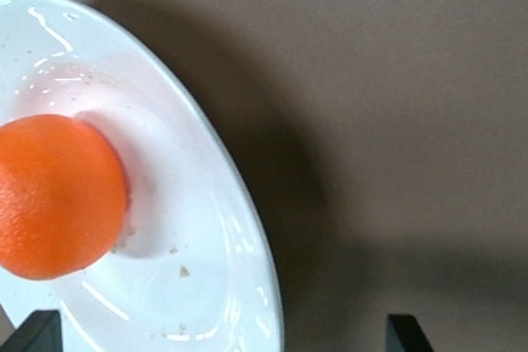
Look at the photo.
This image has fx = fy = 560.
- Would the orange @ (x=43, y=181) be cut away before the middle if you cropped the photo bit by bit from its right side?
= no
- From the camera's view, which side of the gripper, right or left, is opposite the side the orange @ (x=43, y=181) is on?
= right
